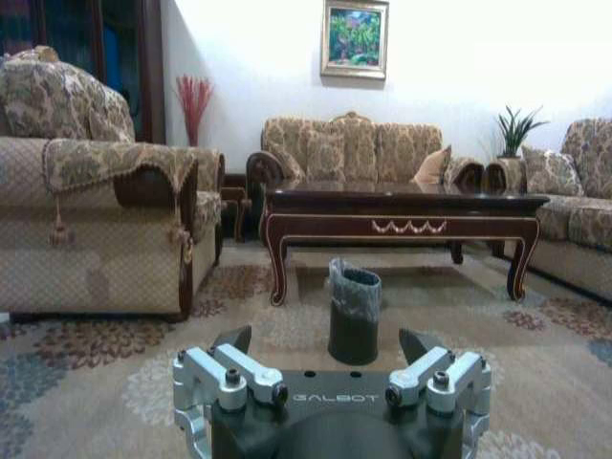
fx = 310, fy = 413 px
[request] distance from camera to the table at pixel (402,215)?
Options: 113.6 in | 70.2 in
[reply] 70.2 in
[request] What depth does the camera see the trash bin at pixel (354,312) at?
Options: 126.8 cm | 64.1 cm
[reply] 126.8 cm
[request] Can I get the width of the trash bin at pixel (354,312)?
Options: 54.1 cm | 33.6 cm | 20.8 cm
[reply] 20.8 cm
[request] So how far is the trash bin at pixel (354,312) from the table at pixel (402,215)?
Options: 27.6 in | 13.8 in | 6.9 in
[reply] 27.6 in
